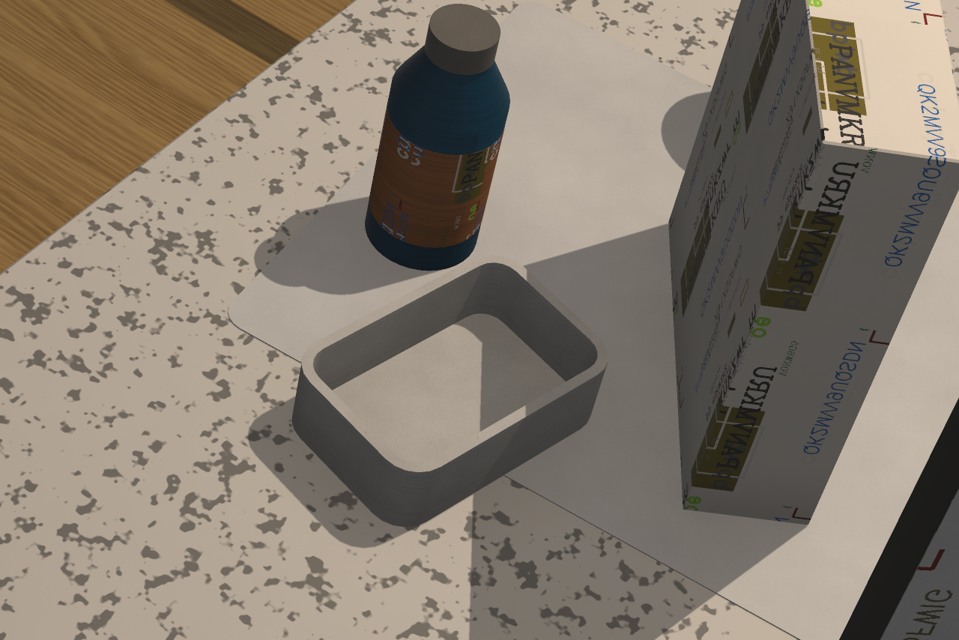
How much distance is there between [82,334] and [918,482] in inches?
15.76

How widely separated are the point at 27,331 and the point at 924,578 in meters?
0.410

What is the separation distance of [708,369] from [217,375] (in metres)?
0.204

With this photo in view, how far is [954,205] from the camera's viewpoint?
1.125 m

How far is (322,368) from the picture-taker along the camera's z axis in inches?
37.57

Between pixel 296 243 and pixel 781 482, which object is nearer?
pixel 781 482

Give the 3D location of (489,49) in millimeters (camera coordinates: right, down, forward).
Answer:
(4, -111, 959)

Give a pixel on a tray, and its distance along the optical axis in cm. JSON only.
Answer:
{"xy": [447, 389], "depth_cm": 98.4}

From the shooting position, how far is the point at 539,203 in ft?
3.527

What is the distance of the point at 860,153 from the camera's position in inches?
32.13

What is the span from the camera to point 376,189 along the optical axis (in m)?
1.020

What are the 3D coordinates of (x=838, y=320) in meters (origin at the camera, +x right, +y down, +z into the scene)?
(0.136, 0.000, 0.879)

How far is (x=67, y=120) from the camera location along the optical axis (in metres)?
1.934

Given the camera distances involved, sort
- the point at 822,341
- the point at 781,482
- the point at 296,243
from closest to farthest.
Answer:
the point at 822,341 < the point at 781,482 < the point at 296,243

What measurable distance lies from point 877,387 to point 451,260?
0.198m

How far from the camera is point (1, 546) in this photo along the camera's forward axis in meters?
0.895

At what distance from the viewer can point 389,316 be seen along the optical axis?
965 millimetres

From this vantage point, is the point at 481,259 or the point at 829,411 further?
the point at 481,259
